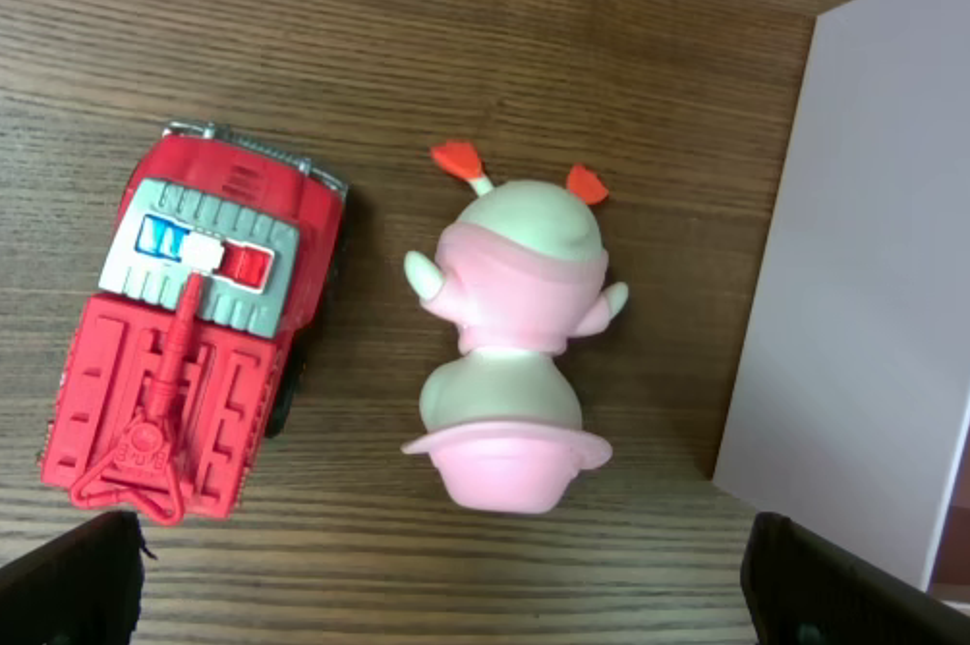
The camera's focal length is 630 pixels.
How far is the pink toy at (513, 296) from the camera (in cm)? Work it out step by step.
True size ≈ 9.9 cm
Edge pixels: (490, 508), (526, 181)
Size in pixels = √((526 − 490)² + (508 − 181)²) = 329 px
Distance = focal length × true size / size in pixels = 630 × 9.9 / 329 = 19.0 cm
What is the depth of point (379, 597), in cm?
23.5
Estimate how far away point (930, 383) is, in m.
0.17
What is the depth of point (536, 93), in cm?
22.5
